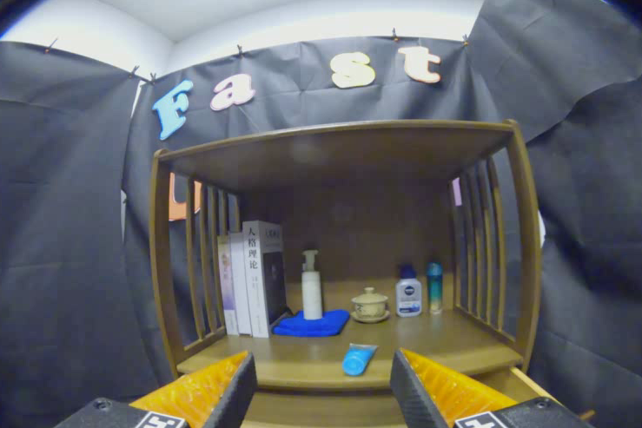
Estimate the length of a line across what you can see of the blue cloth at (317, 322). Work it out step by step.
True size ≈ 15.5 cm
Edges: (274, 326), (347, 321)
Size in the image = √((347 - 274)² + (326 - 321)²) = 73 px
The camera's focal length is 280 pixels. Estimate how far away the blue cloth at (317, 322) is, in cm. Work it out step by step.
Distance from the camera = focal length · true size / size in the image = 280 · 15.5 / 73 = 59.5 cm
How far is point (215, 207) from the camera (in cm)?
55.5
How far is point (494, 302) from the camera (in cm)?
43.8
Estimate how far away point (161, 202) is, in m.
0.379
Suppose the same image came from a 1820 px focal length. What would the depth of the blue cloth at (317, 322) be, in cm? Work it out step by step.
Distance from the camera = focal length · true size / size in the image = 1820 · 15.5 / 73 = 386.4 cm
